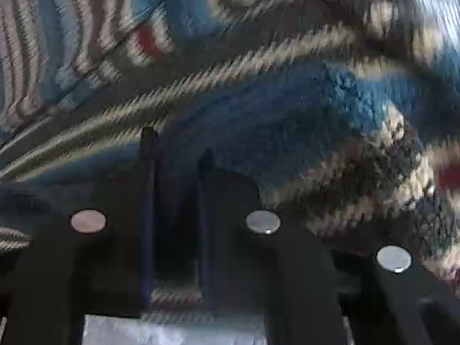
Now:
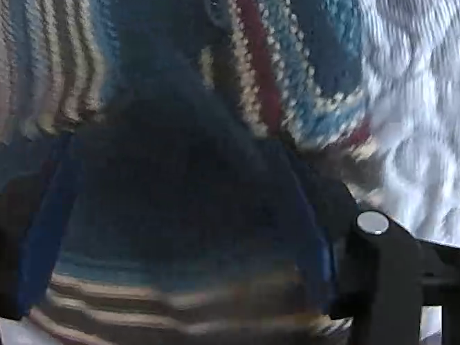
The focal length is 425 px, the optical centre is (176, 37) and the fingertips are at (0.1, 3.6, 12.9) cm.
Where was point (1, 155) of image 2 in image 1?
[37, 117]
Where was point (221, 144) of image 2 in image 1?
[256, 9]
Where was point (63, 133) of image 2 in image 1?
[100, 63]
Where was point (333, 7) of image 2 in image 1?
out of view
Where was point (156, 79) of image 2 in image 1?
out of view
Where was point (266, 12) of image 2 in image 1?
out of view
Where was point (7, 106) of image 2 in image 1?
[38, 69]
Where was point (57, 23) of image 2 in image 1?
out of view
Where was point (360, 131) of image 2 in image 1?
out of view
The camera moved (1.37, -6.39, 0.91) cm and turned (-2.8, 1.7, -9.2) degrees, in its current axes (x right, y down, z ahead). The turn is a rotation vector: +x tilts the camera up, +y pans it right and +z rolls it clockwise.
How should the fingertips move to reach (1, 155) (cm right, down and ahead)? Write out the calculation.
In image 1: (37, 117)
Lens distortion: too large to triangulate
Depth ≈ 33.3 cm
Right of the camera ≈ -15.0 cm
Down from the camera ≈ 10.2 cm
Offset = (right, down, depth) − fingertips = (-15.0, 10.2, 33.3) − (0.1, 3.6, 12.9) = (-15.1, 6.6, 20.4) cm
Is that point where the fingertips would close? no
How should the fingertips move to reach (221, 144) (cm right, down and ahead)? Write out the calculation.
In image 1: (256, 9)
Lens distortion: small
Corrected for the turn = (256, 9) rotated by (2.8, -1.7, 9.2) degrees = (248, 0)
Parallax in y = 0 − 144 = -144 px
Pixels from centre = 0 − 37 = -37 px
Depth = (focal length × move down − pixels from centre × move ahead) / parallax = (425 × (-6.39) − (-37) × 0.91) / (-144) = (-2715.75 − (-33.67)) / (-144) = -2682.08 / (-144) = 18.6 cm
Right of the camera ≈ 2.0 cm
Down from the camera ≈ 4.9 cm
Offset = (right, down, depth) − fingertips = (2.0, 4.9, 18.6) − (0.1, 3.6, 12.9) = (1.9, 1.3, 5.7) cm
Is that point where the fingertips would close? no
